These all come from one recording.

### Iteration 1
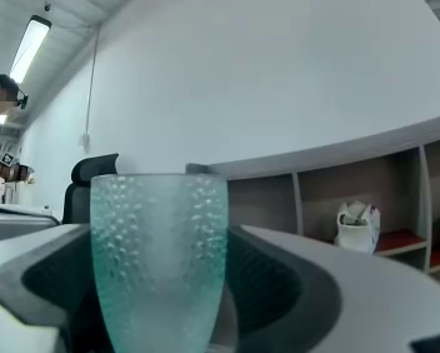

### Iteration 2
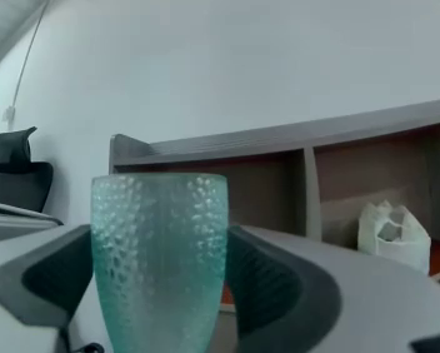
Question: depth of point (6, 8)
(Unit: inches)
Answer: Close to 21.3 in.

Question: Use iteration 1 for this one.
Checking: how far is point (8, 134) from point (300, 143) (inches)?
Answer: Roughly 236.2 in in a straight line.

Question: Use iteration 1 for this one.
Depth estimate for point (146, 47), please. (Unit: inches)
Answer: The camera is 35.2 in from point (146, 47).

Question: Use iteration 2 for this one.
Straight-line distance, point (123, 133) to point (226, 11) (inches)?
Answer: Looks like 17.5 in.

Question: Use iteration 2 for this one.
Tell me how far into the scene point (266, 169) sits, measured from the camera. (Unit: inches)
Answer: That's 15.1 in.

